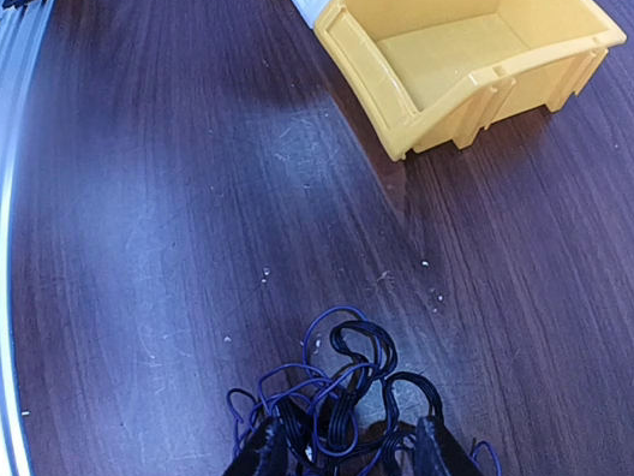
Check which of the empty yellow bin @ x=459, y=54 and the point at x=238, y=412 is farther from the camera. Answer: the empty yellow bin @ x=459, y=54
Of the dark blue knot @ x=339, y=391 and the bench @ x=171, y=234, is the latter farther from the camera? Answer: yep
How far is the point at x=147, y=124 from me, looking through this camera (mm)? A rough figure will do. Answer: 267 mm
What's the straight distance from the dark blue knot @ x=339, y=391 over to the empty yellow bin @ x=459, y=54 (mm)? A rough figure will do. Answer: 252 mm
